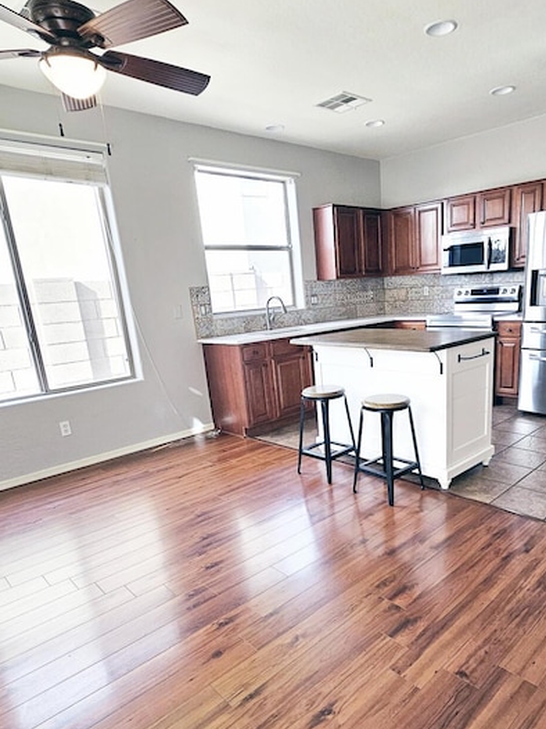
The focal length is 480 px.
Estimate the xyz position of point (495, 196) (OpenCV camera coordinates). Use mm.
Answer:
(2351, -1728, 5034)

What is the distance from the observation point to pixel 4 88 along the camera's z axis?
3946 mm

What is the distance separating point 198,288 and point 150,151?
3.92ft

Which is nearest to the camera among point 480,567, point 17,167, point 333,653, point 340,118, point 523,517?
point 333,653

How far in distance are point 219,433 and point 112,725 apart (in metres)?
3.40

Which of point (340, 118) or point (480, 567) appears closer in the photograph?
point (480, 567)

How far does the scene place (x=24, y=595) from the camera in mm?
2451

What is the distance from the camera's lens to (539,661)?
4.99ft

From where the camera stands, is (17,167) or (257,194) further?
(257,194)

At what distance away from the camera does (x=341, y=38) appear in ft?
10.6

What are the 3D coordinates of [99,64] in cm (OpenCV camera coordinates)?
(-76, -133, 248)

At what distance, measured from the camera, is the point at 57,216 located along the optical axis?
4252 millimetres

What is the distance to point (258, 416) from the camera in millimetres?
4644

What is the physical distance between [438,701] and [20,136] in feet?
14.5

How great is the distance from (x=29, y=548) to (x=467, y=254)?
490 centimetres

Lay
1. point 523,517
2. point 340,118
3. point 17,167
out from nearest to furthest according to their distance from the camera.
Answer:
point 523,517 → point 17,167 → point 340,118

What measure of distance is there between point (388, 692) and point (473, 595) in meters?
0.65

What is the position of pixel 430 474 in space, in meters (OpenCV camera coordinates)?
(1.06, 0.75, 3.06)

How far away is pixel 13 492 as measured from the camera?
3.86m

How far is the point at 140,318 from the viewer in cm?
455

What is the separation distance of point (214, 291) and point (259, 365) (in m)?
0.99

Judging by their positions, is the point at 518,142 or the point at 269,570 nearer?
the point at 269,570

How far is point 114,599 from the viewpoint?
229 centimetres
